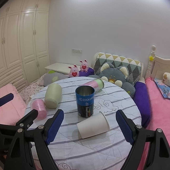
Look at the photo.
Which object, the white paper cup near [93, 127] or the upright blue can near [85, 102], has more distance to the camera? The upright blue can is further.
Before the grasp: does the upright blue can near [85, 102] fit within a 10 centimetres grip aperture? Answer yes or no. yes
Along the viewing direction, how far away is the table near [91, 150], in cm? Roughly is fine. 19 centimetres from the camera.
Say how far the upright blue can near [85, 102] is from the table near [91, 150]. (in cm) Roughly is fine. Approximately 16 centimetres.
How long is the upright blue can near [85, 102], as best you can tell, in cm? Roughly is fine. It's 12 centimetres long.
